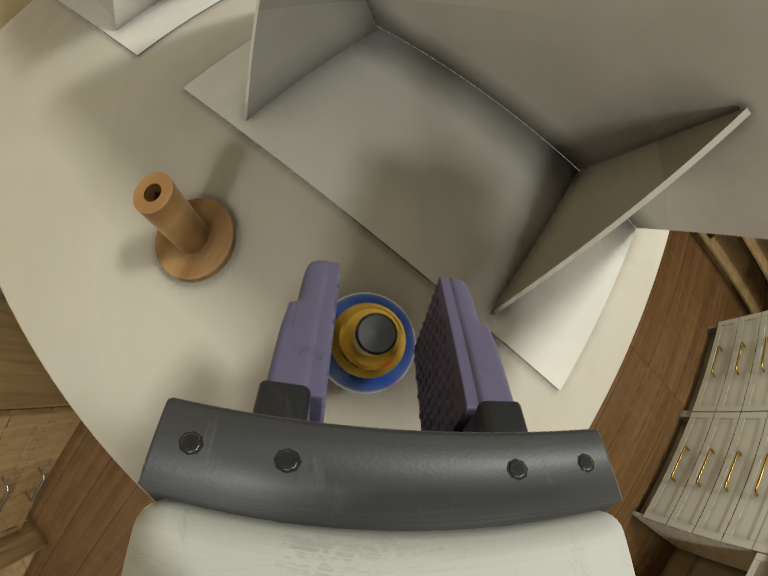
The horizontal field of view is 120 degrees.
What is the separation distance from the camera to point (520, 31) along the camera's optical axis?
0.173m

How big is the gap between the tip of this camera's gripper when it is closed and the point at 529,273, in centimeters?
14.9

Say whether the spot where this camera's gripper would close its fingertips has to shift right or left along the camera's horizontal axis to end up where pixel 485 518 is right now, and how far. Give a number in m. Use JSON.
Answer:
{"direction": "right", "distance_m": 0.019}

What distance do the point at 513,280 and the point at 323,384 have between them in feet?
0.713

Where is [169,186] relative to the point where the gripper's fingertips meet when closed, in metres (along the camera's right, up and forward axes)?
(-0.116, 0.064, 0.040)

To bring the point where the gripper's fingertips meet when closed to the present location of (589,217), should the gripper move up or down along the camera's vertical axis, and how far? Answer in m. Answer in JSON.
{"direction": "up", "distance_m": 0.051}

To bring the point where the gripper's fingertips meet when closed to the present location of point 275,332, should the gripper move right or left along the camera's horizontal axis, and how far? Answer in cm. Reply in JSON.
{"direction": "left", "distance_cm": 7.2}

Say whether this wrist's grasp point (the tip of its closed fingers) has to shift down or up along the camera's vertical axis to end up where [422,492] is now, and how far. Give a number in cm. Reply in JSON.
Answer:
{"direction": "down", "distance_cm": 2.7}

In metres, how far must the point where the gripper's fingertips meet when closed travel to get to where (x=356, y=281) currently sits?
0.125

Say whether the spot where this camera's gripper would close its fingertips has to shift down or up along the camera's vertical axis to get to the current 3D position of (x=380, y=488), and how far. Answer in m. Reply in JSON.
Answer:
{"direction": "down", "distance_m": 0.026}

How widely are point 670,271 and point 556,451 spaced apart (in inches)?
72.31

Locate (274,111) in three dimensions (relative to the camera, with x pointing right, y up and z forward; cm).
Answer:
(-9.2, 14.9, 27.4)

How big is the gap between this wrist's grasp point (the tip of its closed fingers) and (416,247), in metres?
0.140

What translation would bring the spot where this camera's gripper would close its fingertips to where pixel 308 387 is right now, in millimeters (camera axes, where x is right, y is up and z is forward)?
(-15, -14, -54)

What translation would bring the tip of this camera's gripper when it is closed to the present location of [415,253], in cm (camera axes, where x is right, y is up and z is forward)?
(2.4, 3.3, 13.1)

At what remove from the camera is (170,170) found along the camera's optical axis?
0.829 feet

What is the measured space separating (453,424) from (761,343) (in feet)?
5.814

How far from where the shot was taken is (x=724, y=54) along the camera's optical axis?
0.072m

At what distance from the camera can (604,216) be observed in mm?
174

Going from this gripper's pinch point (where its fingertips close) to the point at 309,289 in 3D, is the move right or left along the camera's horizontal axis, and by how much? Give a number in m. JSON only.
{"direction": "left", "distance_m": 0.020}
